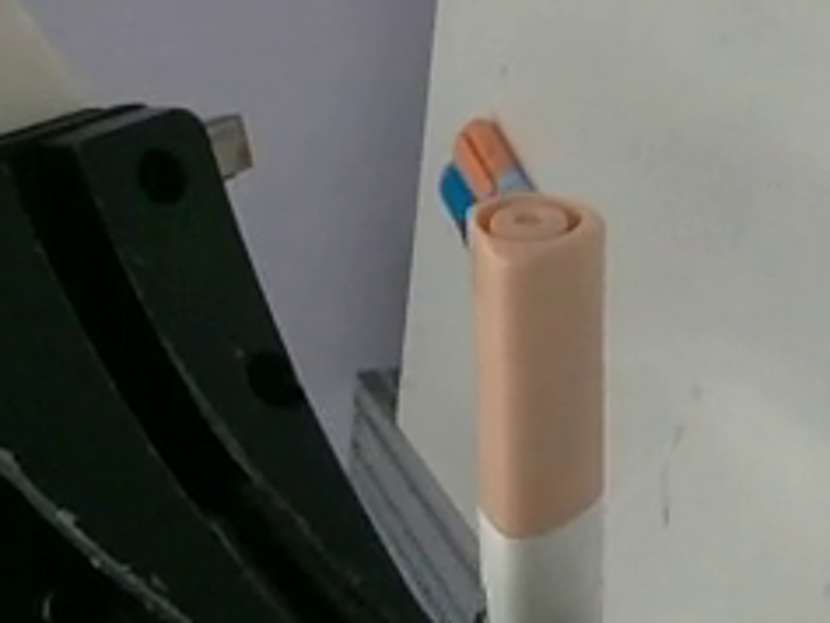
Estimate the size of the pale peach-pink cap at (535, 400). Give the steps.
Actual size ≈ 3.1 cm
Edge pixels: (535, 194), (535, 533)
Apparent size = 533 − 194 = 339 px
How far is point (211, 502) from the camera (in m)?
0.186
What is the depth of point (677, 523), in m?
0.519
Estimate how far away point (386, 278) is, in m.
0.795
